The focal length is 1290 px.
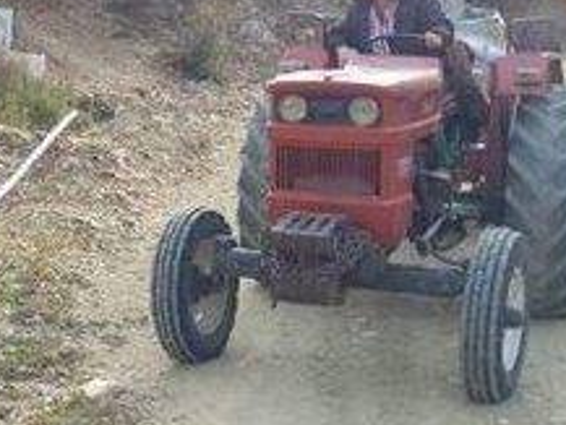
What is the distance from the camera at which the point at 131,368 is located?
6.16 m

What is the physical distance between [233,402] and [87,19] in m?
19.2

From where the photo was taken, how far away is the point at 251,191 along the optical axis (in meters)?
7.41

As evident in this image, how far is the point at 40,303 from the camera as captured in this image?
703 centimetres

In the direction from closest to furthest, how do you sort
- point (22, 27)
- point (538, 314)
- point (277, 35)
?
point (538, 314), point (22, 27), point (277, 35)

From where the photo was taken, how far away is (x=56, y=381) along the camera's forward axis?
5.97 metres

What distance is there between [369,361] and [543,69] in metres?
2.06

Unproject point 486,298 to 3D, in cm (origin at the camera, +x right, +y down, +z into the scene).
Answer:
(83, 35, 550)

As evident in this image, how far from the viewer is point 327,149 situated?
235 inches

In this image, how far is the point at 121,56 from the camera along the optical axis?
22113 mm

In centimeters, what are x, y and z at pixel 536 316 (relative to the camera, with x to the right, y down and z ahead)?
(135, 56, 719)

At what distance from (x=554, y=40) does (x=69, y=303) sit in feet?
11.3

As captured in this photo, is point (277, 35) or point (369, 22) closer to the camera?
point (369, 22)

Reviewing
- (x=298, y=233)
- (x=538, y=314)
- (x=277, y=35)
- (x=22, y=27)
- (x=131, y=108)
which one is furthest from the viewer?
(x=277, y=35)

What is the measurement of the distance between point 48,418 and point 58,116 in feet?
29.1

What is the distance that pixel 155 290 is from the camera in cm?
592

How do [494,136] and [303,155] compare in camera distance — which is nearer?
[303,155]

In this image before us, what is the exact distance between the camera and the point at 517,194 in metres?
6.79

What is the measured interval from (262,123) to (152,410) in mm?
2303

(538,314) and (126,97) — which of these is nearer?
(538,314)

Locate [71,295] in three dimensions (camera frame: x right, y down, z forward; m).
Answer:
(-1.20, 0.48, 7.29)

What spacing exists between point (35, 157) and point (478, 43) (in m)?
3.83

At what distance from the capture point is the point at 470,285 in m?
5.54
